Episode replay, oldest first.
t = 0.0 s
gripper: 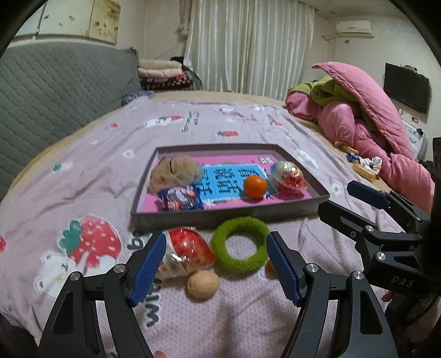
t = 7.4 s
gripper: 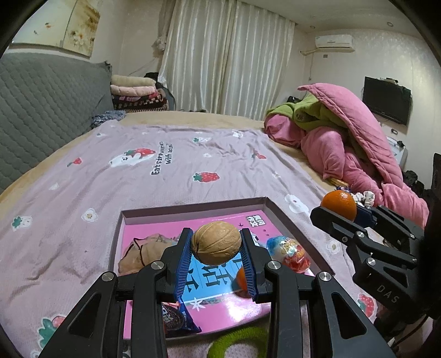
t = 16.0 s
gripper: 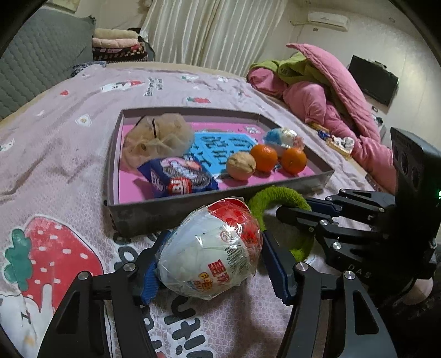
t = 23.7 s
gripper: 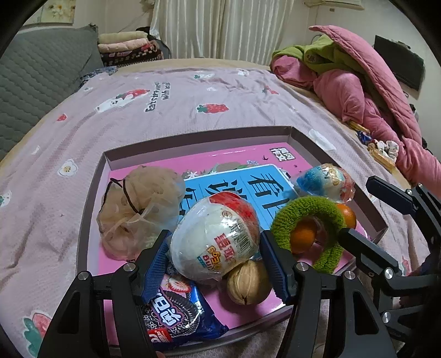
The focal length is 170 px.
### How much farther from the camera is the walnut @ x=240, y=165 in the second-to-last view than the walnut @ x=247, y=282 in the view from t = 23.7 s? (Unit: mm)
83mm

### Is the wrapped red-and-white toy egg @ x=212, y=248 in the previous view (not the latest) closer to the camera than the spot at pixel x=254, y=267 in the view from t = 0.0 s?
yep

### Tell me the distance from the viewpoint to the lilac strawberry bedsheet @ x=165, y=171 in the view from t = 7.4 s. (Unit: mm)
472mm

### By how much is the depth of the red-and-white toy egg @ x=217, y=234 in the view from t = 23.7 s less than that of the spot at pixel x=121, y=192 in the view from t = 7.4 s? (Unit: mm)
266mm

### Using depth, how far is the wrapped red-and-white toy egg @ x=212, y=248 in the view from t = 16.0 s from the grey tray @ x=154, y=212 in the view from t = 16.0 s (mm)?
61mm

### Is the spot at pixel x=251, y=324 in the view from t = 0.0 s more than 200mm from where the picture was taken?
nope

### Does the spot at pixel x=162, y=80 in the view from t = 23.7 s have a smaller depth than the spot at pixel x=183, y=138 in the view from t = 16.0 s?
nope

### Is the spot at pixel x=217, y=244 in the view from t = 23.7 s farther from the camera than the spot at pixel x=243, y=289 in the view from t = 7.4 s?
nope

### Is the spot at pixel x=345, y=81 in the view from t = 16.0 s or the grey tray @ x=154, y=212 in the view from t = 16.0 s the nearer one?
the grey tray @ x=154, y=212 in the view from t = 16.0 s

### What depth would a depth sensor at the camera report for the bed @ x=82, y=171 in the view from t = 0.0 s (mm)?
312mm

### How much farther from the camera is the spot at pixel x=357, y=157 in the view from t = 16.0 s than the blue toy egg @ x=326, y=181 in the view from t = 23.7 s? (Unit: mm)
326mm

